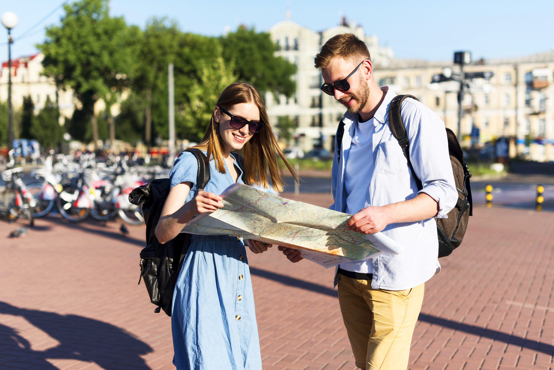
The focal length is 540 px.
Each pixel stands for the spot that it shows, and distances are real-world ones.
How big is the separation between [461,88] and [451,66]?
58186 millimetres

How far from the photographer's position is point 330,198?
16.9 meters

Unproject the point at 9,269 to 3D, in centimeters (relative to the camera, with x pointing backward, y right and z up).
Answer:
(-695, -345, -109)

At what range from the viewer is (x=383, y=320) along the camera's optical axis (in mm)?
2182

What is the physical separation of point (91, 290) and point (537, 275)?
5426mm

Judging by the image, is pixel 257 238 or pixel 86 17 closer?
pixel 257 238

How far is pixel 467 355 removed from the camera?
4074 millimetres

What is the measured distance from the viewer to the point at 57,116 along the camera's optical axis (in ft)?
192

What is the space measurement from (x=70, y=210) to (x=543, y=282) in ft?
29.3

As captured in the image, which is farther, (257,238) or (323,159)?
(323,159)

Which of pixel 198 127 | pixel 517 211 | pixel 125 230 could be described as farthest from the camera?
pixel 198 127

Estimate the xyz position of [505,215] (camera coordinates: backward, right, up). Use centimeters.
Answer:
(-1338, 568, -76)

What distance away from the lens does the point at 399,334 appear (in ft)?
7.16

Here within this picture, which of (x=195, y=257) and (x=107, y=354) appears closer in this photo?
(x=195, y=257)

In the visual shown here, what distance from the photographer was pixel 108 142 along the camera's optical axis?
2655 inches

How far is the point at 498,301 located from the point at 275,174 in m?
4.04

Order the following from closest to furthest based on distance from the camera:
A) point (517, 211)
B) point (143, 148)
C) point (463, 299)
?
1. point (463, 299)
2. point (517, 211)
3. point (143, 148)

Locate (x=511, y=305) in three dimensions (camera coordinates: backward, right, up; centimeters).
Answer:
(-545, 238, -122)

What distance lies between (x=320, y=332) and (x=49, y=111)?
5897 cm

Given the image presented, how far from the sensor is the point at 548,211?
47.8 ft

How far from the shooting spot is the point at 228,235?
228 centimetres

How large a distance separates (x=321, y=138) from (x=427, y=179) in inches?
2660

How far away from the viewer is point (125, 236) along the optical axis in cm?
966
